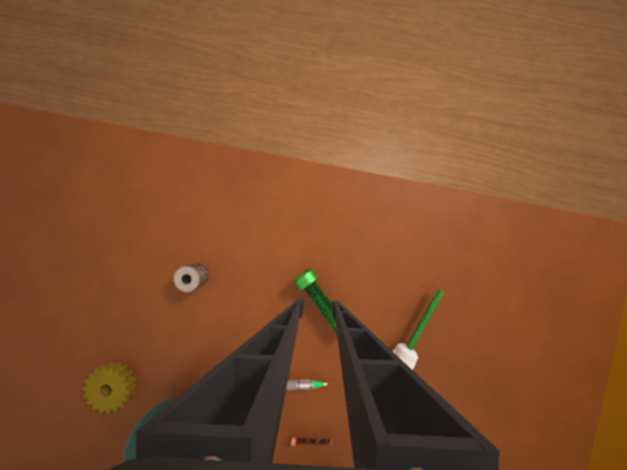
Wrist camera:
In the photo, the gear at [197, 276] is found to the left of the gripper.
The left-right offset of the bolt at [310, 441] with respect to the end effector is 9 millimeters left.
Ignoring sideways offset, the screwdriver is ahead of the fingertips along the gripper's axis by 69 millimeters.
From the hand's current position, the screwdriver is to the right.
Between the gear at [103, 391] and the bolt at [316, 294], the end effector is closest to the bolt.
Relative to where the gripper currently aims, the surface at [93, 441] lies 261 millimeters left and 191 millimeters down.
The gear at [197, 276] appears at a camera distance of 234 millimeters.
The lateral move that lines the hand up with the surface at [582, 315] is 292 millimeters right.
